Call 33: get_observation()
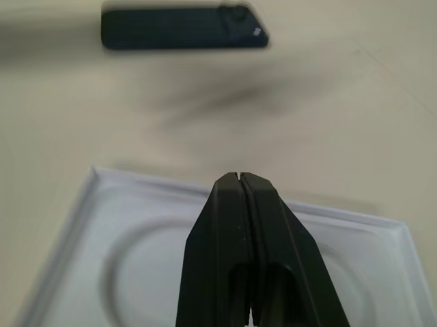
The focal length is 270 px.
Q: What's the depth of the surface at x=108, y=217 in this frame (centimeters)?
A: 14.4 centimetres.
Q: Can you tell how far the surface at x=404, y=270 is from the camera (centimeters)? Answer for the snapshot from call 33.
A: 13.8 centimetres.
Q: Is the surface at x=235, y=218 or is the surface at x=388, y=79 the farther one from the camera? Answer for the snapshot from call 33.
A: The surface at x=388, y=79.
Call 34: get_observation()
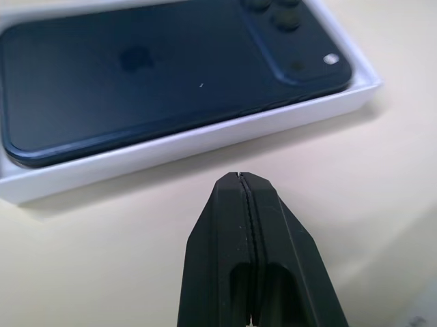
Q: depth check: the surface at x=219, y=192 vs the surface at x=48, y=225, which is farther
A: The surface at x=48, y=225.
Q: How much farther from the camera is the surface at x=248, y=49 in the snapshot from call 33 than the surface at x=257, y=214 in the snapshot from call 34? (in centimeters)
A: 18.0 centimetres.
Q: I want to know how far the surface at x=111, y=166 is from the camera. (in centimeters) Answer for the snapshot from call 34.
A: 10.7 centimetres.
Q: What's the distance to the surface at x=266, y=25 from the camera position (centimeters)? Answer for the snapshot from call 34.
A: 14.0 centimetres.
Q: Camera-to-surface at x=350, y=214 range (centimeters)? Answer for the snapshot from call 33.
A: 15.2 centimetres.
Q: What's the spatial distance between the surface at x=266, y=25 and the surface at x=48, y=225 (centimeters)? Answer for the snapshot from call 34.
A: 13.9 centimetres.
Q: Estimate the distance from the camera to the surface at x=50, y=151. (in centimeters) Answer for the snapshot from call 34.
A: 10.0 centimetres.
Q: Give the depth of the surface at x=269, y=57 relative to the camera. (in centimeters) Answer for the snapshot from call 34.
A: 13.0 centimetres.
